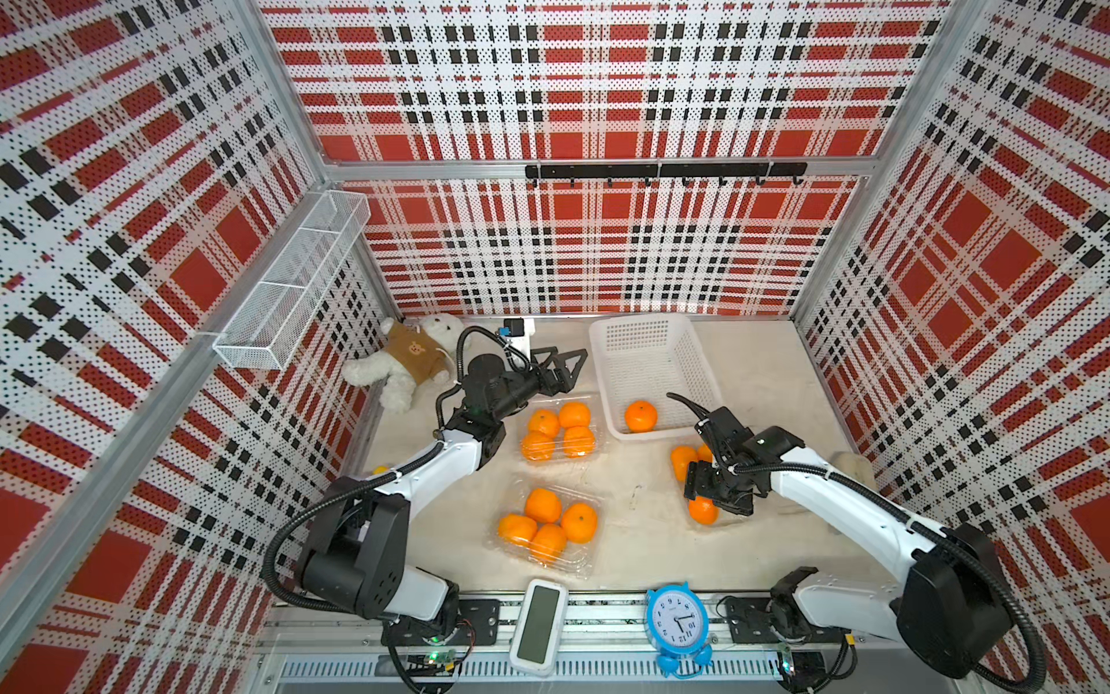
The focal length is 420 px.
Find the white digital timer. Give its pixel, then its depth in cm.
(536, 639), 69.5 cm
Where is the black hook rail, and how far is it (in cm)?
(571, 172), 89.3 cm
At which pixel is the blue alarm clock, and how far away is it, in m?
(679, 617), 0.729 m
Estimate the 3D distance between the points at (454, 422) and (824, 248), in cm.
100.6
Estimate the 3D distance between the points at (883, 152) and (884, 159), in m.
0.013
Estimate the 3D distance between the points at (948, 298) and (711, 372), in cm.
44.2
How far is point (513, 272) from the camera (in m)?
1.175
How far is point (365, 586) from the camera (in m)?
0.428
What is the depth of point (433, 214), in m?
1.019
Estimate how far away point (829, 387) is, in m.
1.132
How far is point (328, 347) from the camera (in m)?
0.954
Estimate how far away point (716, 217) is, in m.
1.036
